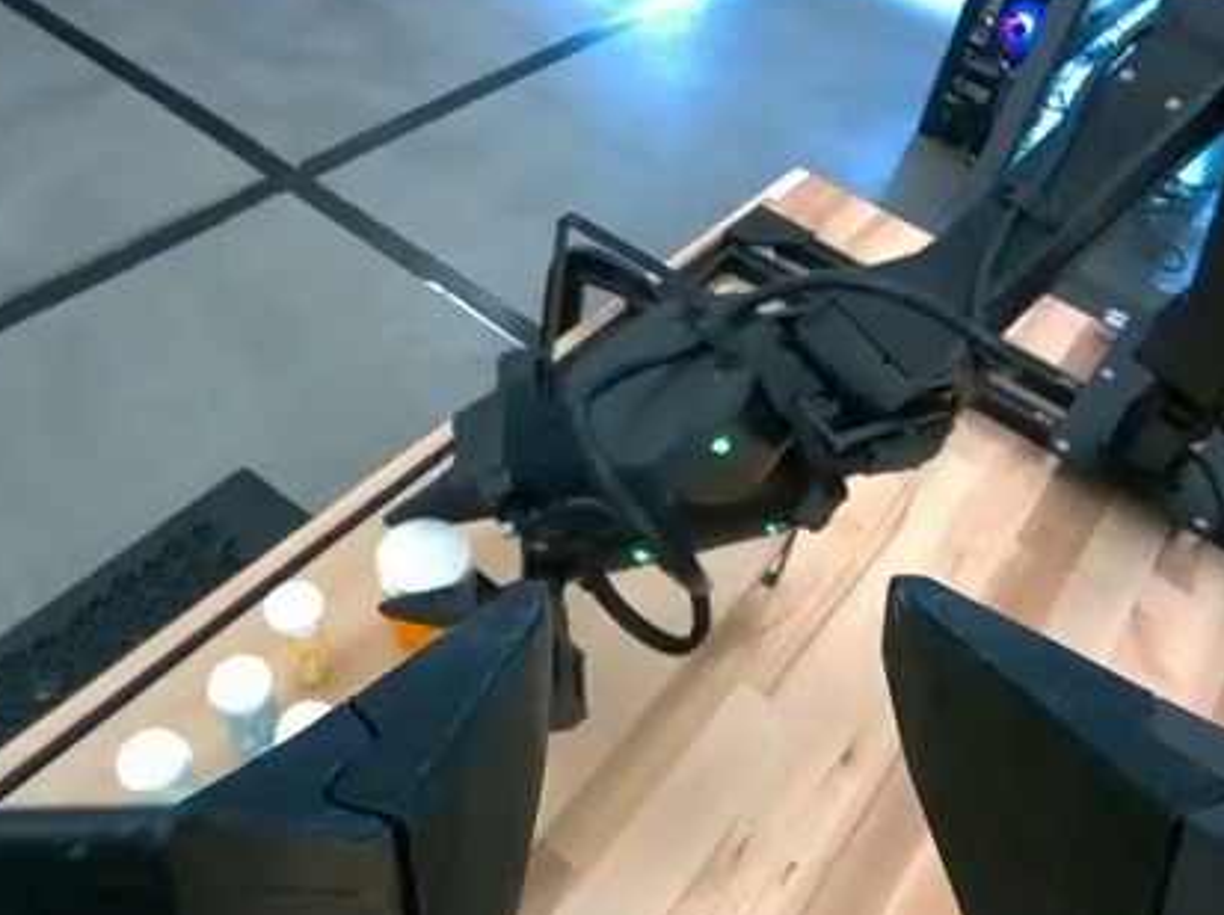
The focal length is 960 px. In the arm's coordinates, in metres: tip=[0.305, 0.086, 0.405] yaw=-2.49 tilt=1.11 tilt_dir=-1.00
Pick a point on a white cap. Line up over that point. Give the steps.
White cap: pixel (425, 555)
Where the gripper would land: below the image
Error right in the image ~ -0.065 m
Error up in the image ~ 0.227 m
Image right, in the arm's axes = (cos(yaw), sin(yaw)) = (cos(-2.49), sin(-2.49)) = (-0.795, -0.606)
Image up, in the arm's axes = (-sin(yaw), cos(yaw)) = (0.606, -0.795)
Move = error right * image right + error up * image up = -0.065 * (-0.795, -0.606) + 0.227 * (0.606, -0.795) = (0.189, -0.141) m
New position = tip + move = (0.305, 0.086) + (0.189, -0.141) = (0.494, -0.055) m
Distance to move = sqrt(0.189**2 + (-0.141)**2) = 0.236 m
Lined up to begin with (within 0.02 m)? 0.236 >= 0.02, so no
